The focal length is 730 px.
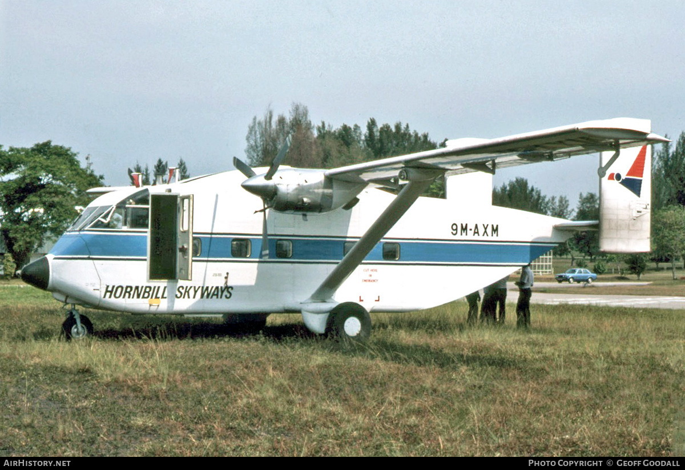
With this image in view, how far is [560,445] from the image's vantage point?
6.47 meters

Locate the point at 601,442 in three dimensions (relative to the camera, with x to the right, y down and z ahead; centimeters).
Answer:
(230, 185, 648)

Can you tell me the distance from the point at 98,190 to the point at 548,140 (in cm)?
1002

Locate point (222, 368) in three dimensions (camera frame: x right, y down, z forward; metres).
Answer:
(-1.70, 1.89, 10.37)

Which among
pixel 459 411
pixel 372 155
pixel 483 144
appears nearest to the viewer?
pixel 459 411

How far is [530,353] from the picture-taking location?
39.7 feet

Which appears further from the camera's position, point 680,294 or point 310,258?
point 680,294

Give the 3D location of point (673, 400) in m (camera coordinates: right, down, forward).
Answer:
(3.83, 1.92, 8.44)

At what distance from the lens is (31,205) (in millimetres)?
53500

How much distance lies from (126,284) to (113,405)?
5.28 meters

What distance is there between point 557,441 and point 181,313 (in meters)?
8.52

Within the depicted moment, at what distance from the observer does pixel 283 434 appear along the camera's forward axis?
22.5ft

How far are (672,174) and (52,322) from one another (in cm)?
6745

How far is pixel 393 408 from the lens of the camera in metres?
7.86

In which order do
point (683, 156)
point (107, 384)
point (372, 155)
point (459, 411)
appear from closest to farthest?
1. point (459, 411)
2. point (107, 384)
3. point (372, 155)
4. point (683, 156)

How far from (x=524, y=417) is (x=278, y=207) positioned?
6.66 meters

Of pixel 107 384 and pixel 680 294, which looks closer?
pixel 107 384

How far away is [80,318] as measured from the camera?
13.4 metres

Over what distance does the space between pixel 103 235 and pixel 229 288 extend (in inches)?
97.5

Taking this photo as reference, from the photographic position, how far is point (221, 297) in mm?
13758

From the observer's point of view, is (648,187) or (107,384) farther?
(648,187)

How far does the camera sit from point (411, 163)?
1235cm

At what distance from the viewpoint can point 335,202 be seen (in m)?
13.7
